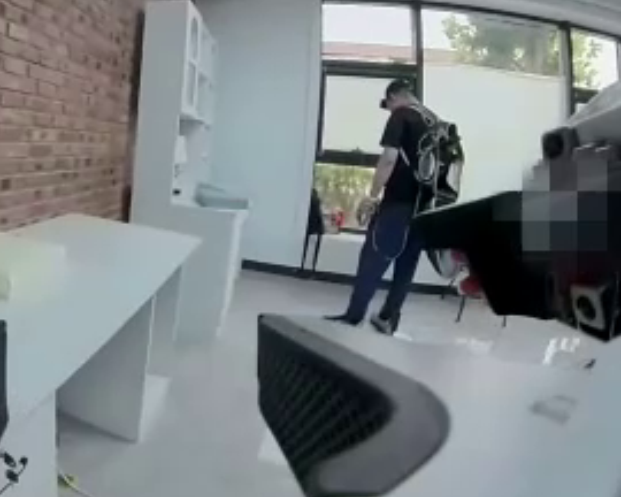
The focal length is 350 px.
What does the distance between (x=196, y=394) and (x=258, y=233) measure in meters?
1.85

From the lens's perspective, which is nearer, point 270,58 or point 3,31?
point 3,31

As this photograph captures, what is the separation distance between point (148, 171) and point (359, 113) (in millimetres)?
2263

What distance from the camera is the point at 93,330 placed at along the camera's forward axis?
56.2cm

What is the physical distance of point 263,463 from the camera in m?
1.28

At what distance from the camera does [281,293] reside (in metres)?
2.90

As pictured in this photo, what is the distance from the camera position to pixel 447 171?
2150mm

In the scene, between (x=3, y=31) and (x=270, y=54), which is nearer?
(x=3, y=31)

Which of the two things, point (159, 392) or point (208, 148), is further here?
point (208, 148)

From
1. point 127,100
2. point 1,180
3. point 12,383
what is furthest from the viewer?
point 127,100

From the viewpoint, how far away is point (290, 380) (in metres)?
0.09

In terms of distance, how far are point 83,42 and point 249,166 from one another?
2.01 meters

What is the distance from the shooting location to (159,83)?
160.4 centimetres

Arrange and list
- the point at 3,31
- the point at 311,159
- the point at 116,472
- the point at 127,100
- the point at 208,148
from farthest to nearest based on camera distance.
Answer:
the point at 311,159 → the point at 208,148 → the point at 127,100 → the point at 116,472 → the point at 3,31

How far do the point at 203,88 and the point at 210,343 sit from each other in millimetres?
1693

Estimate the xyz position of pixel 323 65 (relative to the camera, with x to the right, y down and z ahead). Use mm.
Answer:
(225, -1668, 3137)

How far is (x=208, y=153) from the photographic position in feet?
8.51

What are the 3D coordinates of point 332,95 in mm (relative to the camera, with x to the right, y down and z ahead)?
(280, -1395, 3237)

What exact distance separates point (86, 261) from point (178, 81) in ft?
4.01

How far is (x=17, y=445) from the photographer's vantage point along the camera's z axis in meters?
0.41

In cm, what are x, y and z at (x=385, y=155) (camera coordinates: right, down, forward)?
(45.0, -51.6, 212.2)

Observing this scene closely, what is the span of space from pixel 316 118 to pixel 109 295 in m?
2.66

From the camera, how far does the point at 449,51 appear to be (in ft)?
10.65
